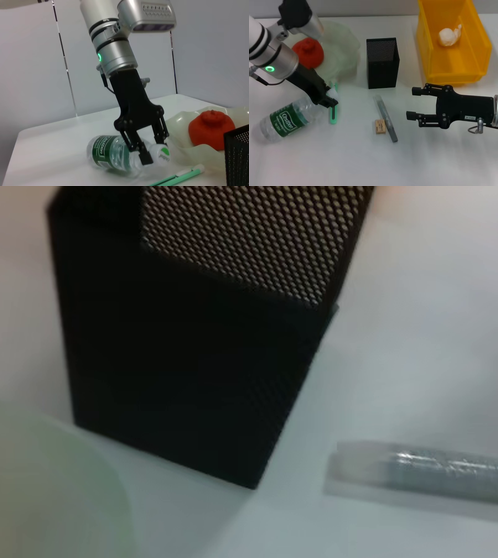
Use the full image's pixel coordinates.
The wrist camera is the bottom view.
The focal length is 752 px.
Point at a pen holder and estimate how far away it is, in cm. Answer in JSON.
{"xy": [198, 344], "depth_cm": 20.1}
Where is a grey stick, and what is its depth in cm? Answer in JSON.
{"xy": [464, 472], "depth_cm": 26.6}
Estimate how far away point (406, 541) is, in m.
0.27
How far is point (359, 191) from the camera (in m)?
0.21
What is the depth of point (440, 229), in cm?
33.0
